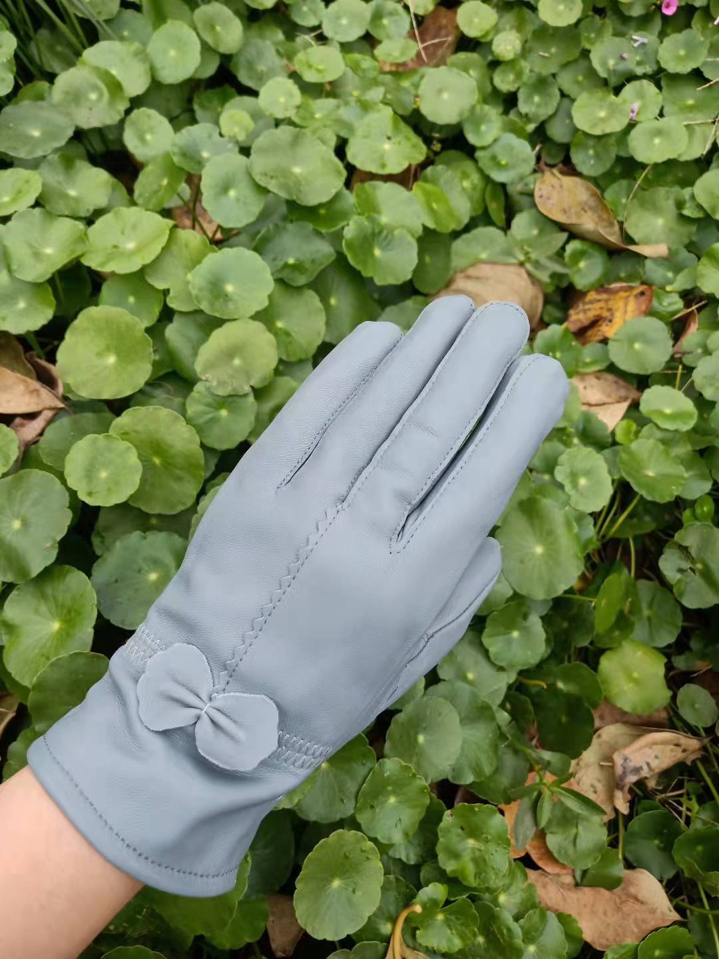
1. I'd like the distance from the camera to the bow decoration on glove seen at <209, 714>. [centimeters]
32 centimeters
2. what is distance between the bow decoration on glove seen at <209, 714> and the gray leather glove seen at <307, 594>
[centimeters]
5 centimeters
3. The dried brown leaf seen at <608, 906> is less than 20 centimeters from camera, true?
no
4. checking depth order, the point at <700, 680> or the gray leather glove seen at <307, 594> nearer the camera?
the gray leather glove seen at <307, 594>
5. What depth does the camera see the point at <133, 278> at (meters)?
0.45 meters
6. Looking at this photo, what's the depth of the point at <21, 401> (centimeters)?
43 centimeters
